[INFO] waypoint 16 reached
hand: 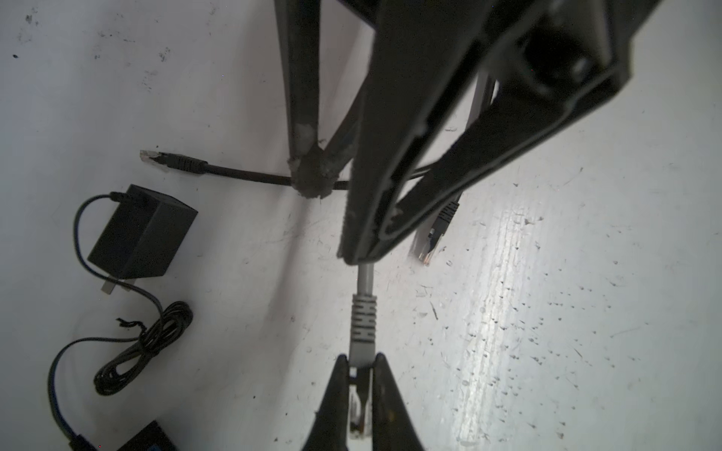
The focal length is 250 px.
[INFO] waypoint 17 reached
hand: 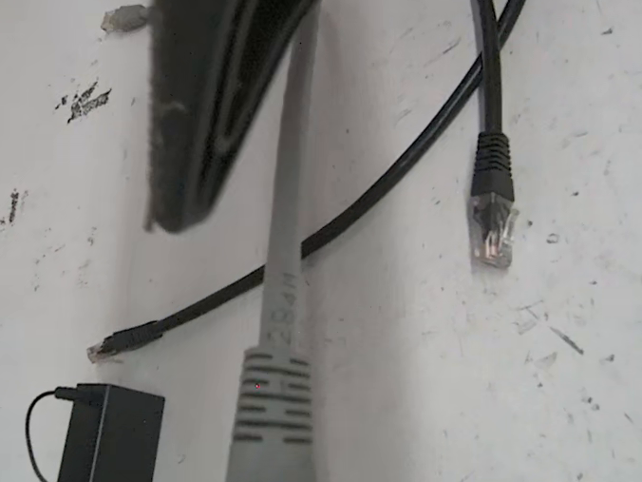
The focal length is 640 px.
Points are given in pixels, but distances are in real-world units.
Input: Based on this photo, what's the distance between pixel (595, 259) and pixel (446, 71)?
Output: 95 mm
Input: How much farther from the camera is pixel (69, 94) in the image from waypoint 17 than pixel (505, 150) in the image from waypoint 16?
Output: 383 mm
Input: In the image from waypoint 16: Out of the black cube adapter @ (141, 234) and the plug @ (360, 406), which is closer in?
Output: The plug
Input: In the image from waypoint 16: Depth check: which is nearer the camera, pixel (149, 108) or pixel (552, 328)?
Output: Pixel (552, 328)
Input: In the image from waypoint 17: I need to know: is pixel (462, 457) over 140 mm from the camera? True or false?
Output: True
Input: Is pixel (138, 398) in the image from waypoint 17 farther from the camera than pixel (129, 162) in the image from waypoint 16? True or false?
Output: True
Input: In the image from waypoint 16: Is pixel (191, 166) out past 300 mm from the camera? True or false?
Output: False
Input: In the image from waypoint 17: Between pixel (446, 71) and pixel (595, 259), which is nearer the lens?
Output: Pixel (595, 259)
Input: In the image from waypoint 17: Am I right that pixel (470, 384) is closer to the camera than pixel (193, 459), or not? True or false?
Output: True
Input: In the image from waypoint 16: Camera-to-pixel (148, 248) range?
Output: 157 mm
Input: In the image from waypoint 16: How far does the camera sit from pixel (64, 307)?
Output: 180 mm
